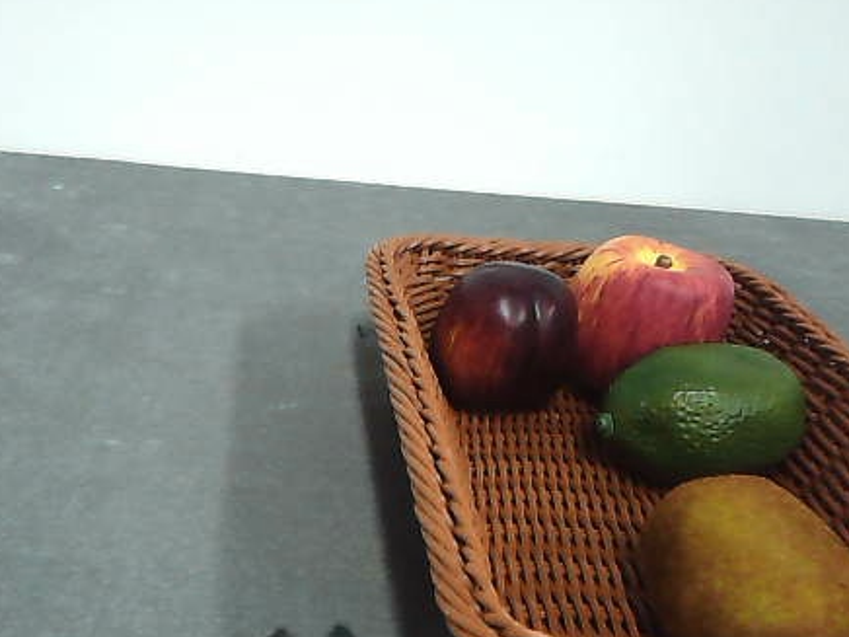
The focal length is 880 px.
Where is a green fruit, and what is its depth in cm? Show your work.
Position in the image: (705, 412)
Opposite edges: (595, 426), (805, 395)
Span in the image = sqrt((805 - 595)**2 + (426 - 395)**2) = 212 px
Physical span ~ 7.8 cm
Distance from the camera = focal length * physical span / span in the image = 880 * 7.8 / 212 = 32.4 cm
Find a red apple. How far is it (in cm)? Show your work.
Position in the image: (649, 300)
Opposite edges: (577, 325), (724, 266)
Span in the image = sqrt((724 - 577)**2 + (325 - 266)**2) = 158 px
Physical span ~ 6.6 cm
Distance from the camera = focal length * physical span / span in the image = 880 * 6.6 / 158 = 36.8 cm
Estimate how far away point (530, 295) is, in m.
0.372
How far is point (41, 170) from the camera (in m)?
0.660
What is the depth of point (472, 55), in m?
0.658
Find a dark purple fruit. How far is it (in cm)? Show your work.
Position in the image: (507, 332)
Opposite edges: (504, 263), (504, 410)
Span in the image = 410 - 263 = 147 px
Physical span ~ 6.3 cm
Distance from the camera = focal length * physical span / span in the image = 880 * 6.3 / 147 = 37.7 cm
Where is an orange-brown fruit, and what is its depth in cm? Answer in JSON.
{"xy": [750, 575], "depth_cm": 24.8}
